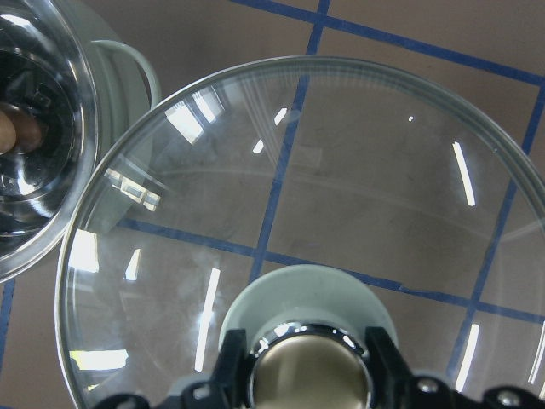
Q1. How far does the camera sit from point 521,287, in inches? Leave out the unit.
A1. 15.4

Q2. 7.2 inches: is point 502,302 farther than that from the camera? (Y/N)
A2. Y

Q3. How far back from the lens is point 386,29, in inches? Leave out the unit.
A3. 15.0

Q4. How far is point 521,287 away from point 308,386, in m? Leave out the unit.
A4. 0.355

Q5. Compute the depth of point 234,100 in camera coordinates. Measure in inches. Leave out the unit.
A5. 8.4

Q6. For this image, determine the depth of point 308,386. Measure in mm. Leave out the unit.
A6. 127

